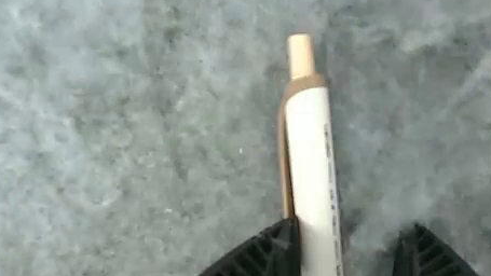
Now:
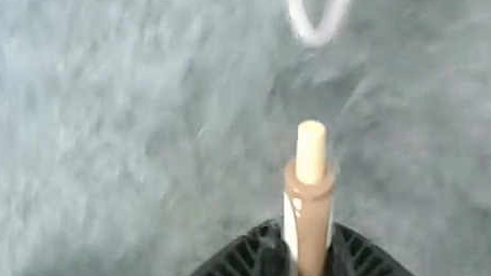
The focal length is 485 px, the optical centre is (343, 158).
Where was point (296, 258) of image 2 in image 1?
moved
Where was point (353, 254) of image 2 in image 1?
on the gripper
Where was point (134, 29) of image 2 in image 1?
out of view
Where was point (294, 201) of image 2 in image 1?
moved
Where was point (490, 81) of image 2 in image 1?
out of view
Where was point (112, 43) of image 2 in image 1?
out of view
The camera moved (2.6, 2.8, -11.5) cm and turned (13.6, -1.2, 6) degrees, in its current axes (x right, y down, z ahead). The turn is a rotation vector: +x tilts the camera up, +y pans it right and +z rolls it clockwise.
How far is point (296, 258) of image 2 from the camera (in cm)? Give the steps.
Same point in image 1: it moved, so can't triangulate
Depth ≈ 12.5 cm
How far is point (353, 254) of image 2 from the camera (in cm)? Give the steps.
Same point in image 1: it moves with the camera, so can't triangulate
Depth ≈ 12.3 cm
